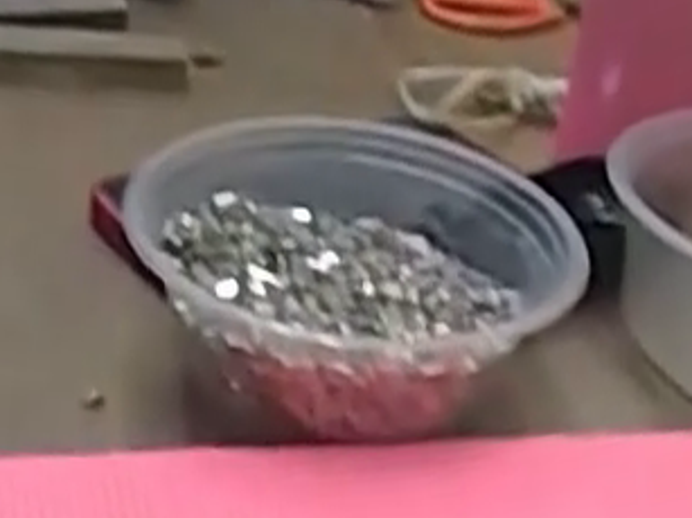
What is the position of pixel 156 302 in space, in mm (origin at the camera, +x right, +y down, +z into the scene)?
(-65, 15, 509)

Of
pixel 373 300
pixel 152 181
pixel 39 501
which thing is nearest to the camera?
pixel 39 501

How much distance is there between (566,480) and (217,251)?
4.83 inches

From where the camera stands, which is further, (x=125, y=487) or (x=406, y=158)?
(x=406, y=158)

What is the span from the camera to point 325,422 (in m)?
0.429

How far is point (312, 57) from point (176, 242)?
36.3cm

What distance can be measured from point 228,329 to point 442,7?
16.65 inches

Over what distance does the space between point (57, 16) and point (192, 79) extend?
0.070 m

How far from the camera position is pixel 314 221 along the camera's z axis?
493mm

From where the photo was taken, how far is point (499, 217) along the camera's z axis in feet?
1.708

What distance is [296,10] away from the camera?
0.840 meters

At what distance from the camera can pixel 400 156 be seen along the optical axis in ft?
1.704

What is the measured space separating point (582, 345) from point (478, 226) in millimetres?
56

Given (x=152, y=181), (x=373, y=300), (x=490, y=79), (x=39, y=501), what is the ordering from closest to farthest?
(x=39, y=501) < (x=373, y=300) < (x=152, y=181) < (x=490, y=79)

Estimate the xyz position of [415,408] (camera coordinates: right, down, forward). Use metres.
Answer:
(0.020, 0.043, 0.429)

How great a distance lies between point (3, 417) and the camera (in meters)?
0.446

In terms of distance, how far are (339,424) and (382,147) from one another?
0.414 ft

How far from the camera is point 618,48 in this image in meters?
0.643

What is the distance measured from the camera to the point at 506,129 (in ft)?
2.215

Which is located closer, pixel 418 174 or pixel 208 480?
pixel 208 480

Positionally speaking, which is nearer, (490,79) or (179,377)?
(179,377)

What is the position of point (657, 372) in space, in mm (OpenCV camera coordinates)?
(106, 39, 524)

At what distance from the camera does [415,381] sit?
42.0 cm
